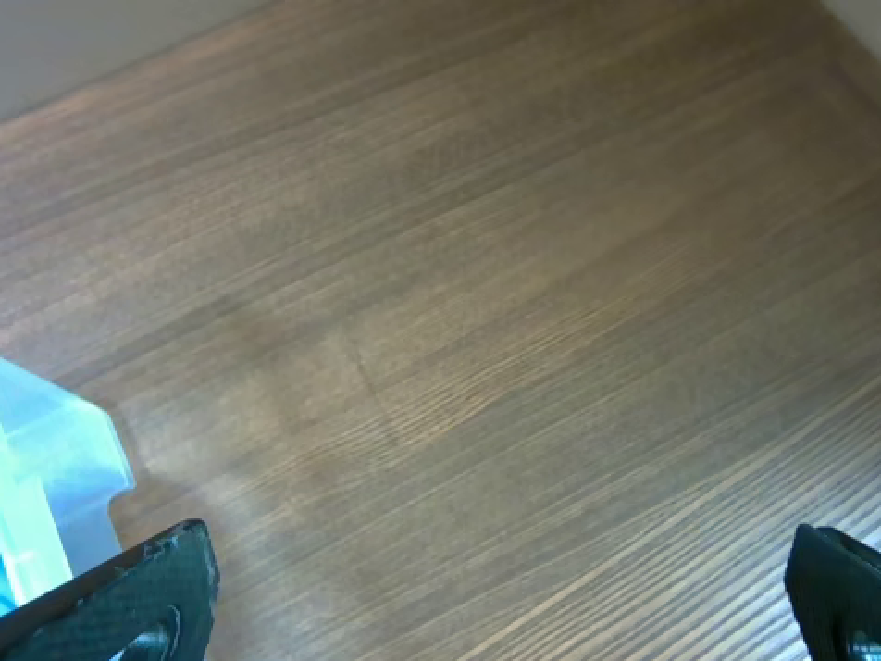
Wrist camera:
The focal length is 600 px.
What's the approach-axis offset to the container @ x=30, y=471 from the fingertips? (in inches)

5.7 inches

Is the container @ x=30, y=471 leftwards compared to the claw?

yes

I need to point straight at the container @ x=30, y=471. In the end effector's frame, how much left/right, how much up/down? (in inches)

left: 8.7 inches and down: 3.8 inches

